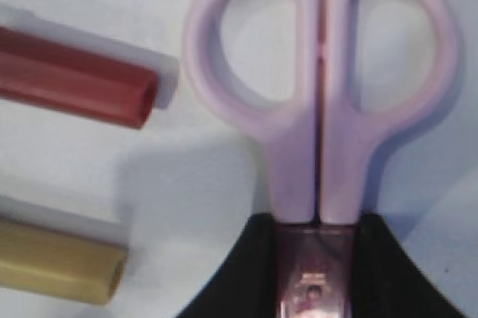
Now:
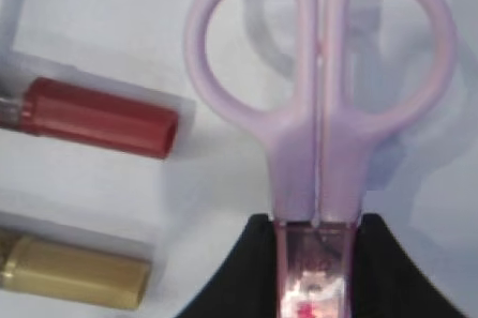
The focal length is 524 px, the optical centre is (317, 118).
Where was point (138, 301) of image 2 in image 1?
[110, 294]
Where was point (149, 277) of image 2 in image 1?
[124, 266]
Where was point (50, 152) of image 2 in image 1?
[4, 116]
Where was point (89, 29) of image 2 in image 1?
out of view
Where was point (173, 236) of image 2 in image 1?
[151, 217]
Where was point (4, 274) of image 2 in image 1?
out of view
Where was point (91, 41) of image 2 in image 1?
out of view
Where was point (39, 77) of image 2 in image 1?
out of view
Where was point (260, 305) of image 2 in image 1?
on the gripper
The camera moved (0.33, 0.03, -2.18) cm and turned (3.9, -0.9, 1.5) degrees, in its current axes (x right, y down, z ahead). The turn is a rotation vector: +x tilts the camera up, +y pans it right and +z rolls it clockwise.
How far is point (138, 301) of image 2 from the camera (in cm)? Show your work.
Match in image 1: (110, 294)
Lens distortion: small
Corrected for the turn = (110, 294) rotated by (-3.9, 0.9, -1.5) degrees = (119, 339)
Parallax in y = 339 - 301 = 38 px
Pixels from centre = 339 - 118 = 221 px
Depth = (focal length · move down - pixels from centre · move ahead) / parallax = (524 · 0.03 - 221 · (-2.18)) / 38 = (15.72 - (-481.78)) / 38 = 497.5 / 38 = 13.1 cm
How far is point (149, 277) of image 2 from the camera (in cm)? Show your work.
Match in image 1: (124, 266)
Lens distortion: small
Corrected for the turn = (124, 266) rotated by (-3.9, 0.9, -1.5) degrees = (134, 309)
Parallax in y = 309 - 277 = 32 px
Pixels from centre = 309 - 118 = 191 px
Depth = (focal length · move down - pixels from centre · move ahead) / parallax = (524 · 0.03 - 191 · (-2.18)) / 32 = (15.72 - (-416.38)) / 32 = 432.1 / 32 = 13.5 cm
